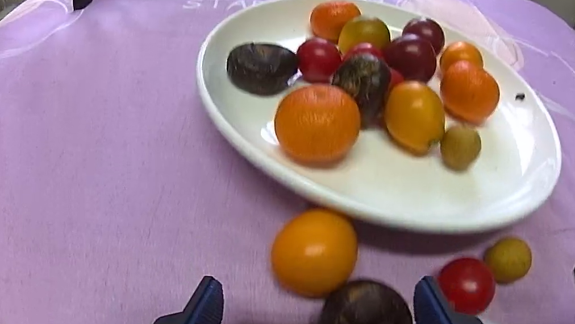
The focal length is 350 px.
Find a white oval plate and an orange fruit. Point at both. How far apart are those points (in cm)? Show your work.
White oval plate: pixel (380, 184), depth ≈ 18.9 cm
Orange fruit: pixel (317, 119), depth ≈ 16.8 cm
Offset in the image plane ≈ 4.6 cm
Depth offset = 18.9 - 16.8 = 2.1 cm
Total distance = √(offset in the image plane² + depth offset²) = √(4.6² + 2.1²) = 5.1 cm
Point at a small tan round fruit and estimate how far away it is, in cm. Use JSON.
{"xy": [459, 146], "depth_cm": 19.4}
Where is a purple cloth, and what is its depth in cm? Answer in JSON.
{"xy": [61, 192], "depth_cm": 16.2}
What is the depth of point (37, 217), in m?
0.149
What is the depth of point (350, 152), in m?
0.200
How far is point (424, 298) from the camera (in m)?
0.106
